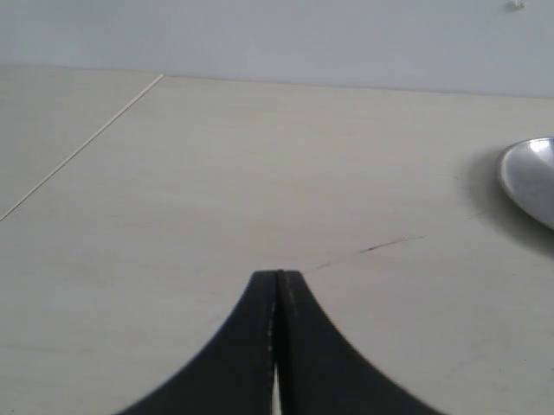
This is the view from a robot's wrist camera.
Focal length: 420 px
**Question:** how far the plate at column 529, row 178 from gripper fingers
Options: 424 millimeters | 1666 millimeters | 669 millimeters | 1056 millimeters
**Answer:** 424 millimeters

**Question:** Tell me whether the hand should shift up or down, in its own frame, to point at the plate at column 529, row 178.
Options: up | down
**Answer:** down

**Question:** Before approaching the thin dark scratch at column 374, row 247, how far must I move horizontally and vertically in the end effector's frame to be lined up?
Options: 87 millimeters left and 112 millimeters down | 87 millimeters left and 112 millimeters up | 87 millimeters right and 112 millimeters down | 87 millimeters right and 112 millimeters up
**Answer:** 87 millimeters right and 112 millimeters down

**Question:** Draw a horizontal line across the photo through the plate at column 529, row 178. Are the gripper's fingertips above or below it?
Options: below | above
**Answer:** below

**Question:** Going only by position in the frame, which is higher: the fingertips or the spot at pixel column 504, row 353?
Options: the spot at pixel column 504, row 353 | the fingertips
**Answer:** the fingertips

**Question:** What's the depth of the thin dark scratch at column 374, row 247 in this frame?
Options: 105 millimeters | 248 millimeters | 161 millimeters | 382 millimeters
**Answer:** 382 millimeters

